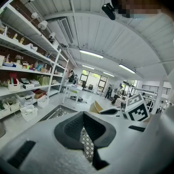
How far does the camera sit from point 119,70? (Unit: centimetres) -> 385.9 cm.
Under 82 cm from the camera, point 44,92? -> Nope.
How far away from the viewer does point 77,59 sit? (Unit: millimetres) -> 4333 mm.
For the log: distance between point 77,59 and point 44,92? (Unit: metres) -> 3.941 m.
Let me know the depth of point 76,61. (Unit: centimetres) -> 448.4 cm.
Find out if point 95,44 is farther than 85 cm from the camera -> Yep.
